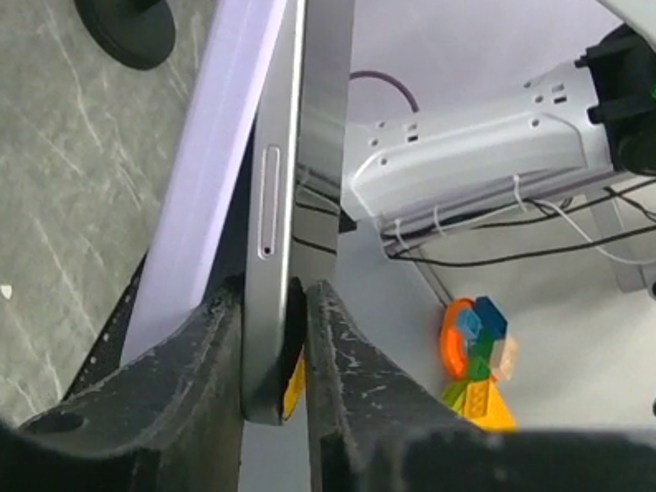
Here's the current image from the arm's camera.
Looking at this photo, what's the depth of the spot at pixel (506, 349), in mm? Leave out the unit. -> 1039
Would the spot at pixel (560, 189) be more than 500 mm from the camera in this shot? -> Yes
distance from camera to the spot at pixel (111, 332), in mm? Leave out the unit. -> 507
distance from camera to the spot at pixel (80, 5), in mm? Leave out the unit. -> 575
